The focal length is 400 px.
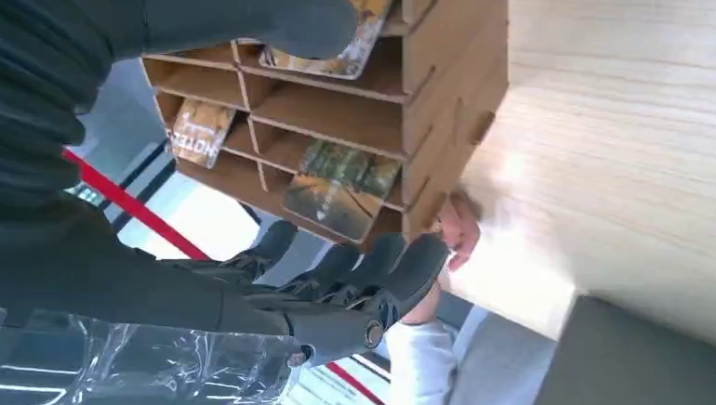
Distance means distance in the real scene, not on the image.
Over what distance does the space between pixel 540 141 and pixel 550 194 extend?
53 millimetres

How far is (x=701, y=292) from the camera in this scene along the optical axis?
27.9 cm

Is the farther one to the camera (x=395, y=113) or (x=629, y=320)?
(x=629, y=320)

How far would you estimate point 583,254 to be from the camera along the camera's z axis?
1.057 ft

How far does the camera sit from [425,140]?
0.538 feet

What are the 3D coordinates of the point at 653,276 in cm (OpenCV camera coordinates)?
(21.5, 5.4, 29.5)

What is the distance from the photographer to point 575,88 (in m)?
0.213

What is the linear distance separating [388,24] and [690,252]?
0.833 ft

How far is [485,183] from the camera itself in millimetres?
322

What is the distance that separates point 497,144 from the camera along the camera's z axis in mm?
277

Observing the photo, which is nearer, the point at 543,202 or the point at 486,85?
the point at 486,85

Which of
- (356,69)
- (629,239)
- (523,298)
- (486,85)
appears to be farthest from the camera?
(523,298)

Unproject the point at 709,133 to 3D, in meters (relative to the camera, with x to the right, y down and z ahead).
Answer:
(0.167, -0.033, 0.193)

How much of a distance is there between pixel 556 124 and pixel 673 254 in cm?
12.4

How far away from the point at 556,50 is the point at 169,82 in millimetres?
210

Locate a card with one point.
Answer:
(365, 31)

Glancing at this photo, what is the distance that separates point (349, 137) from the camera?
6.90 inches

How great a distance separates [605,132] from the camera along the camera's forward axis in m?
0.223
